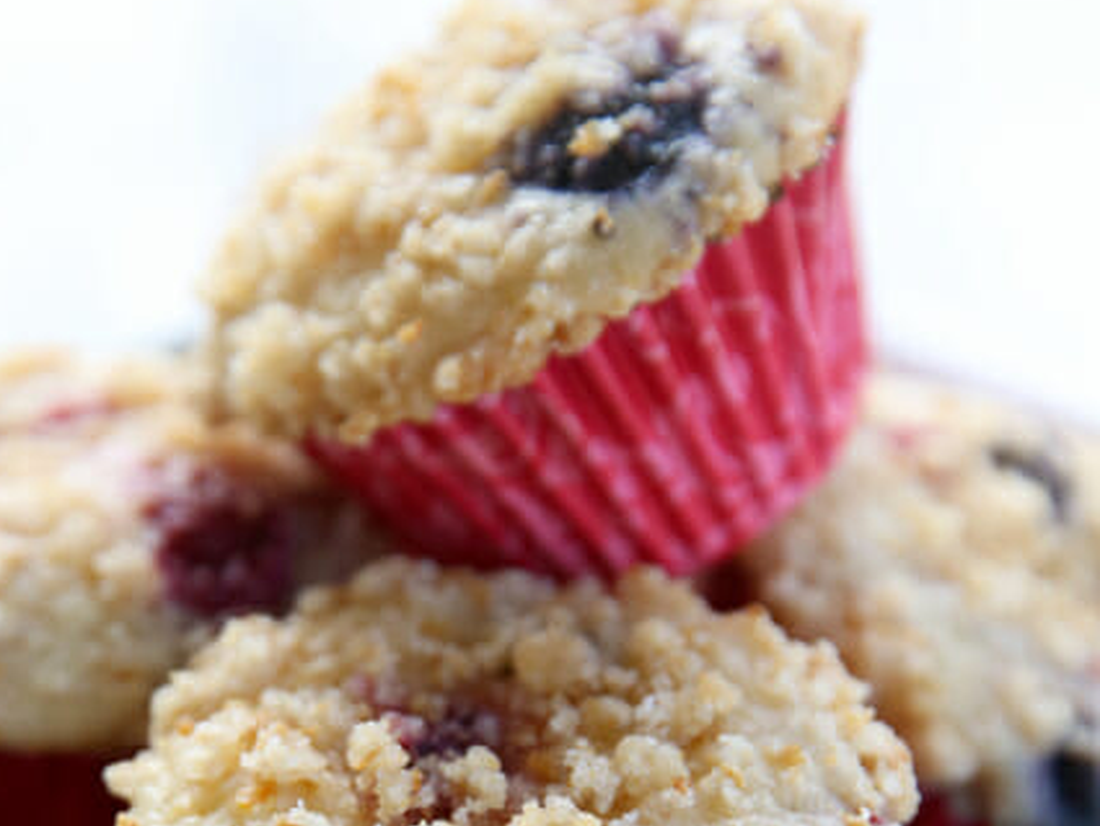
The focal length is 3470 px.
**Question:** What's the distance to the blueberry @ 625,128 from the camera position?
A: 327 mm
B: 219 mm
**Answer:** A

**Question:** Please report the distance between the lens and the fluted muffin wrapper @ 648,415.
A: 728 mm
B: 496 mm
C: 338 mm
**Answer:** C

**Question:** Calculate the distance from the fluted muffin wrapper @ 648,415 to the blueberry @ 625,128.
A: 10 mm
B: 28 mm
C: 17 mm
D: 6 mm
**Answer:** B

**Question:** What's the z-distance of the surface at 583,822 from the camera?
A: 204 mm
B: 311 mm
C: 721 mm
D: 474 mm
**Answer:** B

**Question:** Estimate depth: the surface at 418,221.
A: 533 mm
B: 208 mm
C: 130 mm
D: 333 mm
**Answer:** D

**Question:** Quick one: depth of the surface at 782,107?
A: 768 mm
B: 214 mm
C: 502 mm
D: 327 mm
**Answer:** D

**Question:** How far does the surface at 462,560 lie from the point of view of this shot?
A: 356 mm
B: 539 mm
**Answer:** A

